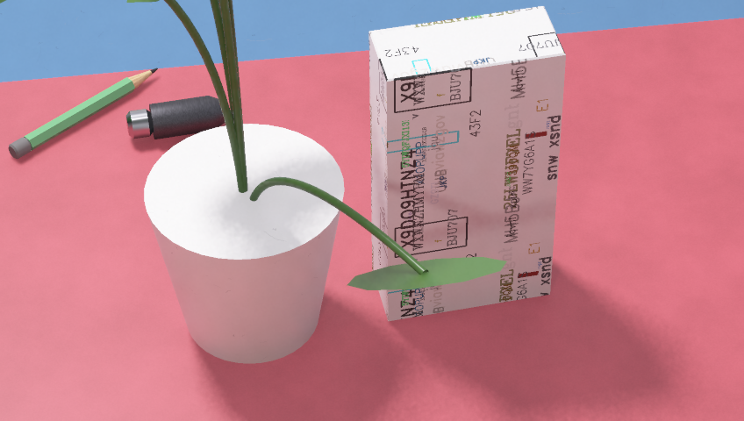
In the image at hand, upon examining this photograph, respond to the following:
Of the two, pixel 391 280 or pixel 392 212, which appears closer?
pixel 391 280

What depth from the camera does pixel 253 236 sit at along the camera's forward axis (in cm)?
104.7

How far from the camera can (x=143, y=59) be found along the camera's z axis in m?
2.421

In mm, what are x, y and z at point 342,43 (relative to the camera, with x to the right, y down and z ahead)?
(-33, -187, 2438)

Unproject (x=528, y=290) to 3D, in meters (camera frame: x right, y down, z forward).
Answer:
(0.082, 0.042, 1.134)

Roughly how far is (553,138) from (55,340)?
10.92 inches

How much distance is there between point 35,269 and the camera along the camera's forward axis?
1.158 meters

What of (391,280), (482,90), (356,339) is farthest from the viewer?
(356,339)

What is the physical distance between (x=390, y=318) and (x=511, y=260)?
0.229 ft

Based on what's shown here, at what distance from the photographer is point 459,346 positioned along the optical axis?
1.115 m

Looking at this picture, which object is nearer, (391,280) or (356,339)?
(391,280)

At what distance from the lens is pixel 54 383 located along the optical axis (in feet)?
3.604

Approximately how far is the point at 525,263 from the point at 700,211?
12.3 cm

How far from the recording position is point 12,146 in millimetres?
1217

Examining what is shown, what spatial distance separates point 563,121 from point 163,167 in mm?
267

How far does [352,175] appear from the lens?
1210 mm

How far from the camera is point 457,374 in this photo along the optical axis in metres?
1.101
